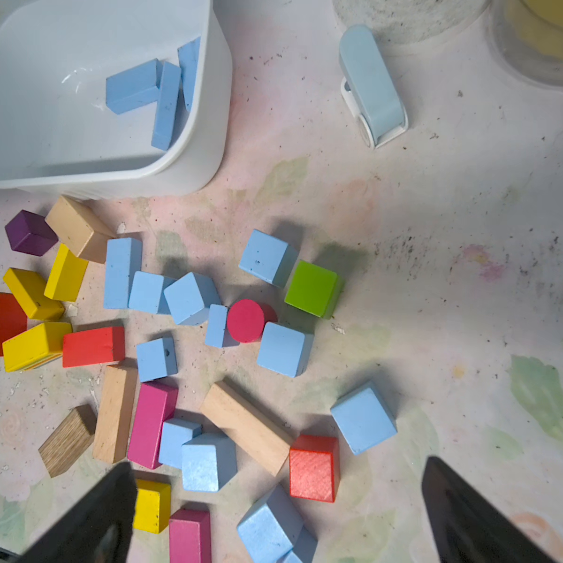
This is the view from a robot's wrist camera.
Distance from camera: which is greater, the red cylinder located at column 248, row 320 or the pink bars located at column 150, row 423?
the pink bars
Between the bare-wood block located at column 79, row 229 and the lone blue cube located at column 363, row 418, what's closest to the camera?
the lone blue cube
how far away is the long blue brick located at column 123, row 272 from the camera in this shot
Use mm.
about 290 millimeters
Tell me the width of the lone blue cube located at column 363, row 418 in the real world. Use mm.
about 30 millimeters
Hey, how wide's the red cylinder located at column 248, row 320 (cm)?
about 3.0 centimeters
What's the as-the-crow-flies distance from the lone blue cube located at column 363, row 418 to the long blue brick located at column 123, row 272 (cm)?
about 23.2 centimeters
